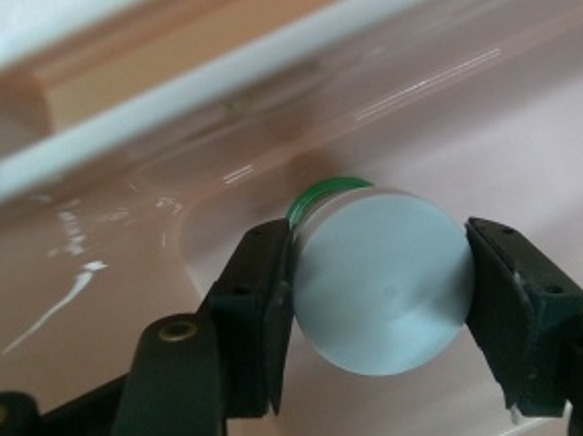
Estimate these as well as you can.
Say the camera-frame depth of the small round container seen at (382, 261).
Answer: about 9.3 centimeters
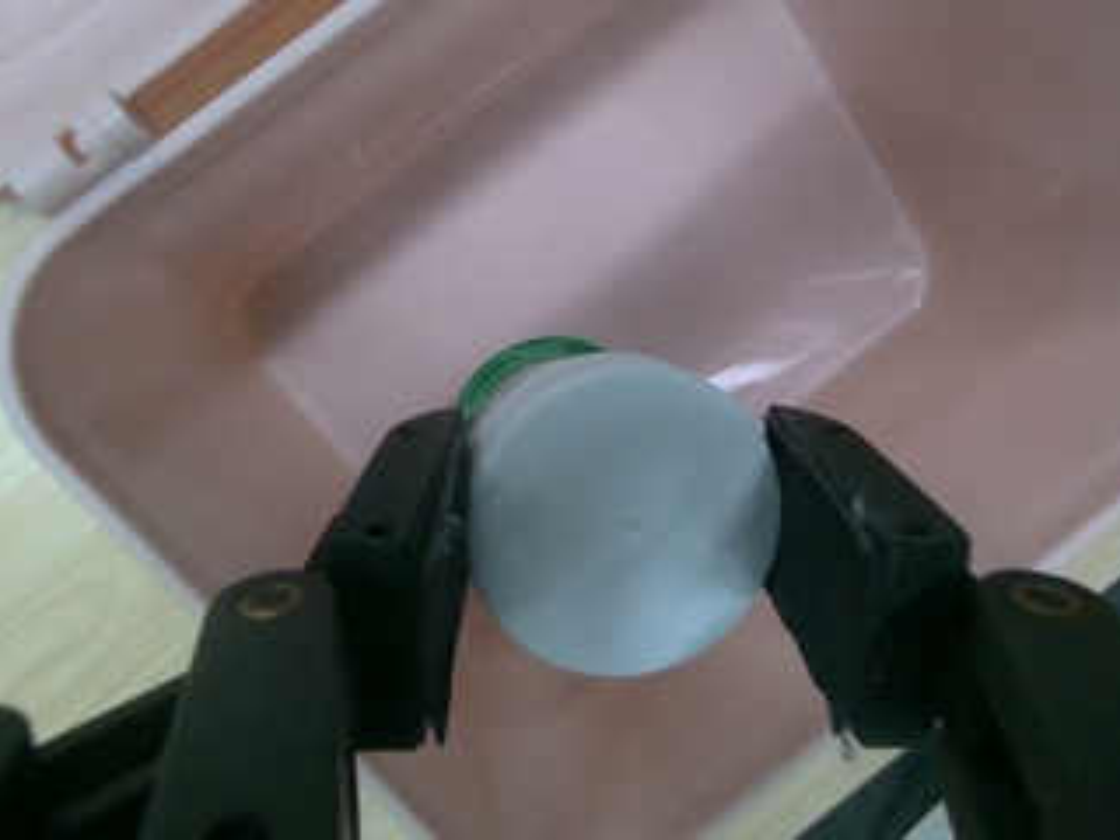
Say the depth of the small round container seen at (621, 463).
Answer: about 9.4 centimeters
